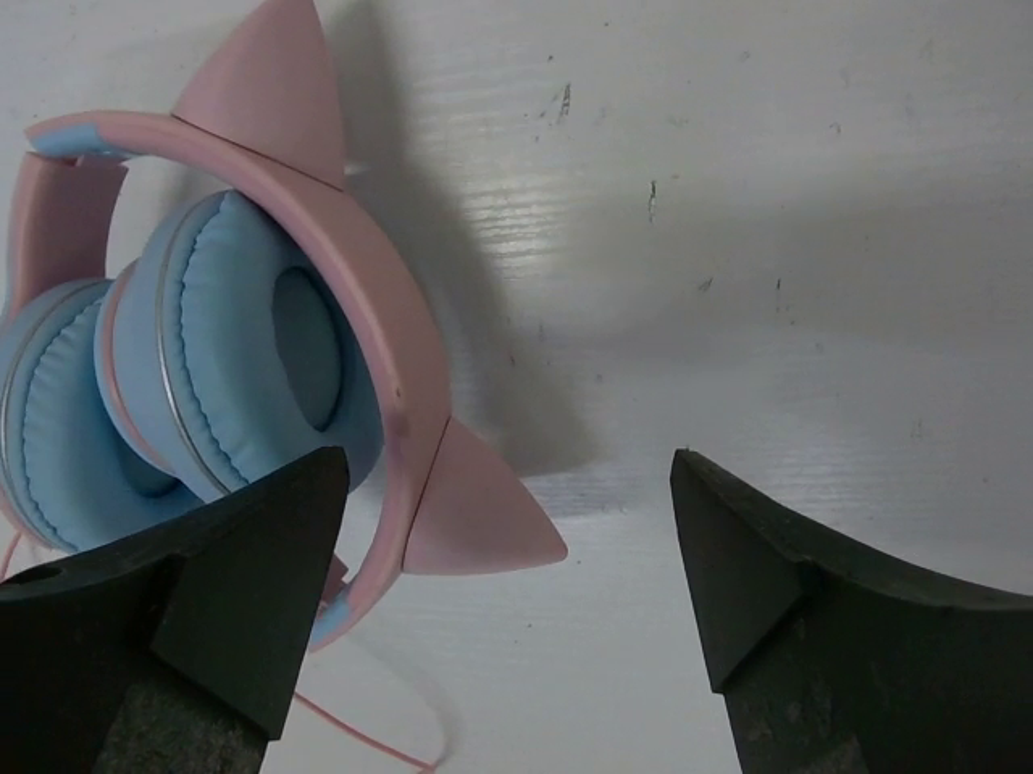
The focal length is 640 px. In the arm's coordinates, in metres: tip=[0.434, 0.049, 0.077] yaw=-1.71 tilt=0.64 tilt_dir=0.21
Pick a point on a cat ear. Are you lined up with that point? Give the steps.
Cat ear: pixel (478, 524)
Going straight down, the gripper lands at: (558, 394)
Offset right in the image ≈ -0.013 m
Offset up in the image ≈ -0.026 m
Image right, in the arm's axes = (cos(yaw), sin(yaw)) = (cos(-1.71), sin(-1.71)) = (-0.139, -0.990)
Image up, in the arm's axes = (-sin(yaw), cos(yaw)) = (0.990, -0.139)
Move = offset right × image right + offset up × image up = -0.013 × (-0.139, -0.990) + (-0.026) × (0.990, -0.139) = (-0.024, 0.016) m
New position = tip + move = (0.434, 0.049) + (-0.024, 0.016) = (0.410, 0.065) m
Distance to move = √((-0.024)² + 0.016²) = 0.029 m
Lined up (within 0.02 m)? 0.029 ≥ 0.02, so no
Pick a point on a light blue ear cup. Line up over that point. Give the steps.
Light blue ear cup: pixel (242, 371)
Going straight down, the gripper lands at: (558, 394)
Offset right in the image ≈ -0.057 m
Offset up in the image ≈ 0.022 m
Image right, in the arm's axes = (cos(yaw), sin(yaw)) = (cos(-1.71), sin(-1.71)) = (-0.139, -0.990)
Image up, in the arm's axes = (-sin(yaw), cos(yaw)) = (0.990, -0.139)
Move = offset right × image right + offset up × image up = -0.057 × (-0.139, -0.990) + 0.022 × (0.990, -0.139) = (0.030, 0.053) m
New position = tip + move = (0.434, 0.049) + (0.030, 0.053) = (0.464, 0.102) m
Distance to move = √(0.030² + 0.053²) = 0.061 m
Lined up to begin with (within 0.02 m)? 0.061 ≥ 0.02, so no
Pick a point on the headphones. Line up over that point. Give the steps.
Headphones: pixel (267, 334)
Going straight down, the gripper lands at: (558, 394)
Offset right in the image ≈ -0.055 m
Offset up in the image ≈ 0.030 m
Image right, in the arm's axes = (cos(yaw), sin(yaw)) = (cos(-1.71), sin(-1.71)) = (-0.139, -0.990)
Image up, in the arm's axes = (-sin(yaw), cos(yaw)) = (0.990, -0.139)
Move = offset right × image right + offset up × image up = -0.055 × (-0.139, -0.990) + 0.030 × (0.990, -0.139) = (0.037, 0.050) m
New position = tip + move = (0.434, 0.049) + (0.037, 0.050) = (0.471, 0.099) m
Distance to move = √(0.037² + 0.050²) = 0.062 m
Lined up to begin with (within 0.02 m)? 0.062 ≥ 0.02, so no
